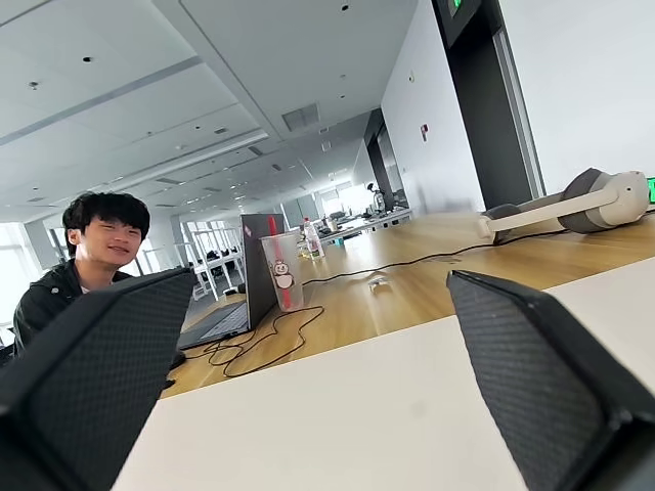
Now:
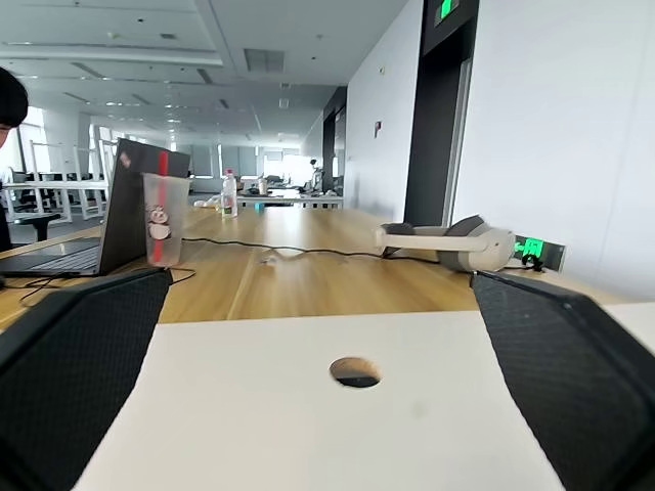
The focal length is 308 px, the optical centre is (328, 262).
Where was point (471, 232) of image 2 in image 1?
[592, 187]
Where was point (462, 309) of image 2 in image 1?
[622, 264]
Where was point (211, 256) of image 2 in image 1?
[327, 292]
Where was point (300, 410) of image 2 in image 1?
hidden
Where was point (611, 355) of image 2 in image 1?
on the gripper
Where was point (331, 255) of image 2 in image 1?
[437, 259]
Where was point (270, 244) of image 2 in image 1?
[371, 268]
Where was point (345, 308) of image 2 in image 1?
hidden
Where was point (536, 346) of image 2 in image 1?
on the gripper
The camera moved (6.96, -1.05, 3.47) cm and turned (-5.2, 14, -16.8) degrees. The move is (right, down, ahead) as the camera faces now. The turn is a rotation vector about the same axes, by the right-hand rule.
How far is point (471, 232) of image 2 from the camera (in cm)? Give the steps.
Match in image 1: (592, 187)
Lens distortion: small
Without the rotation = (592, 187) rotated by (5.2, -14, 16.8) degrees = (497, 230)
Parallax in x = 497 - 471 = 26 px
Pixels from centre = 497 - 328 = 169 px
Depth = (focal length * move right - pixels from centre * move ahead) / parallax = (308 * 6.96 - 169 * 3.47) / 26 = (2143.68 - 586.43) / 26 = 1557.25 / 26 = 59.9 cm
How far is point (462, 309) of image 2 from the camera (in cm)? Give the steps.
Match in image 1: (622, 264)
Lens distortion: small
Without the rotation = (622, 264) rotated by (5.2, -14, 16.8) degrees = (496, 299)
Parallax in x = 496 - 462 = 34 px
Pixels from centre = 496 - 328 = 168 px
Depth = (focal length * move right - pixels from centre * move ahead) / parallax = (308 * 6.96 - 168 * 3.47) / 34 = (2143.68 - 582.96) / 34 = 1560.72 / 34 = 45.9 cm
